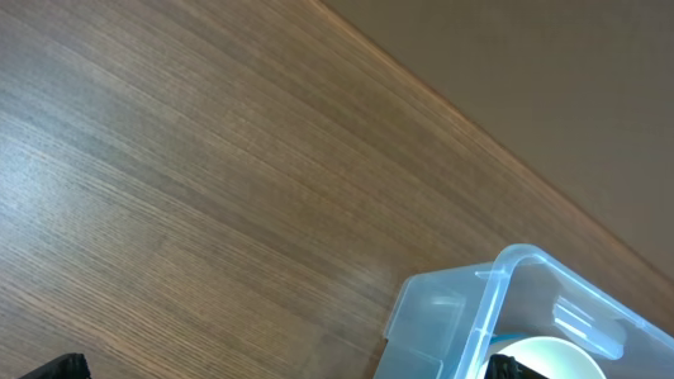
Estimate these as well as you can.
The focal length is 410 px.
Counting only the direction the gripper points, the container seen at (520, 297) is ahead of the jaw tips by 208 millimetres.
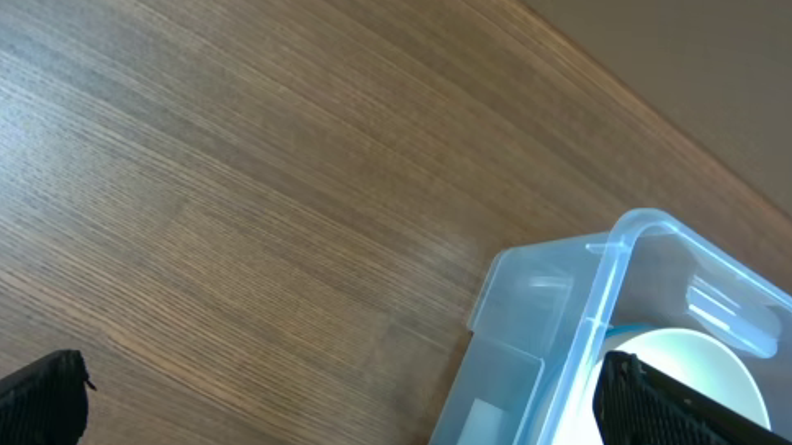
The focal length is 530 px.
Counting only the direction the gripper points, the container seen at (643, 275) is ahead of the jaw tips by 207 millimetres.
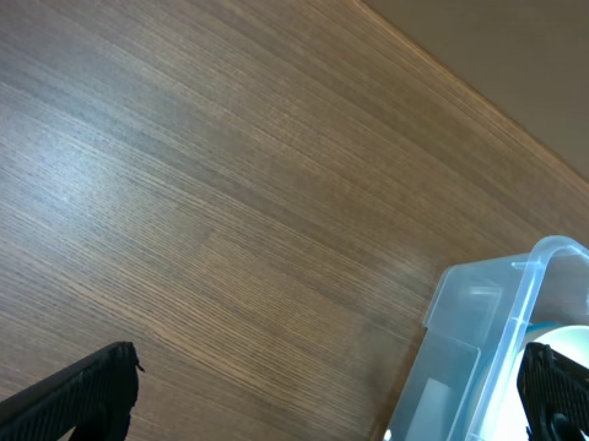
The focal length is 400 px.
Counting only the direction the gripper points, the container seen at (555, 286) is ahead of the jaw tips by 207 millimetres.
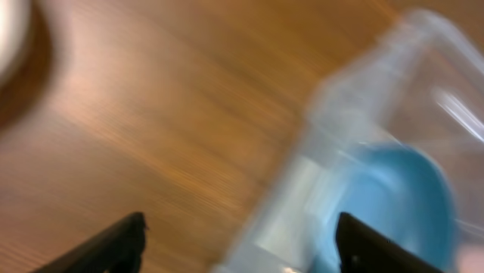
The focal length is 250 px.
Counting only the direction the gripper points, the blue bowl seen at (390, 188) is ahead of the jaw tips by 204 millimetres.
